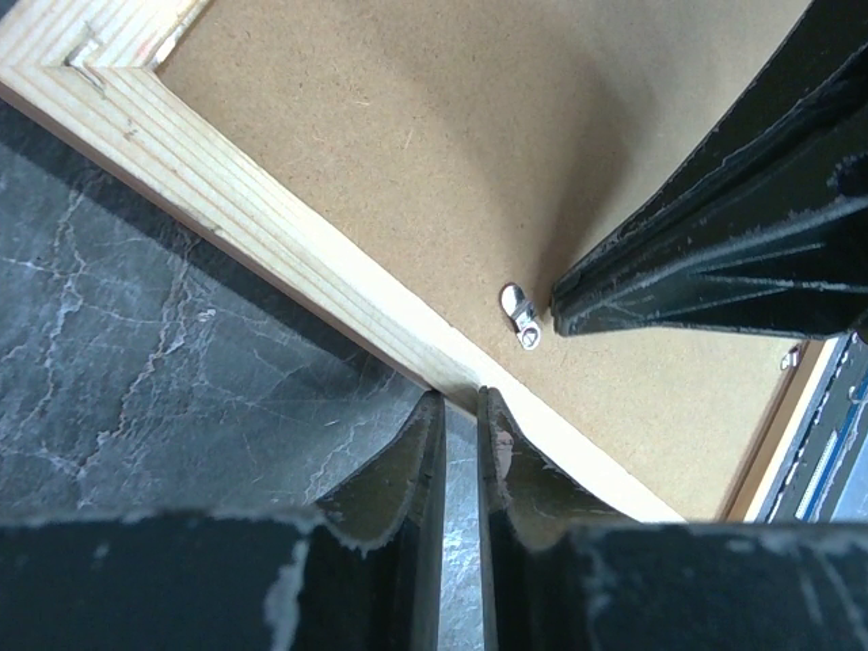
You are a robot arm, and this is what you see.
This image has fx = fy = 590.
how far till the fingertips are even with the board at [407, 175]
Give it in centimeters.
3.0
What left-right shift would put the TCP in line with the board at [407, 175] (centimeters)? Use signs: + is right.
-1.1
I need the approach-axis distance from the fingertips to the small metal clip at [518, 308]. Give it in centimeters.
2.9
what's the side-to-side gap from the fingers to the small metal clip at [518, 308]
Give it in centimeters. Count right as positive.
+1.7
